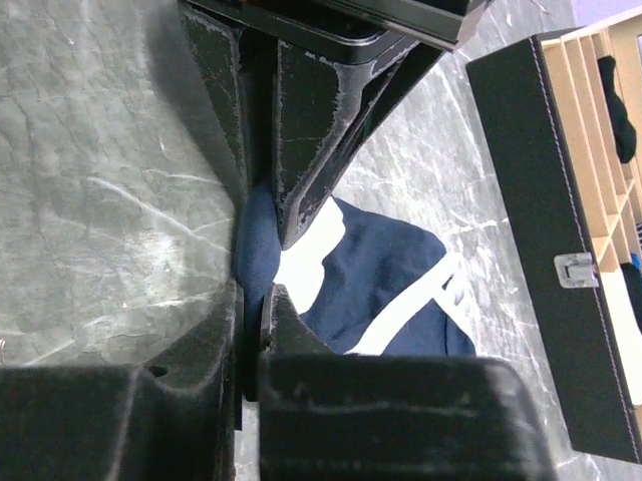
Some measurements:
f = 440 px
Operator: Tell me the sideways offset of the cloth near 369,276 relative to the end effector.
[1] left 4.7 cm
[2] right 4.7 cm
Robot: [2]
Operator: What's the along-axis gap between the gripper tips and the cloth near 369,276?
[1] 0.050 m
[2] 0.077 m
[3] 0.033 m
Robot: [3]
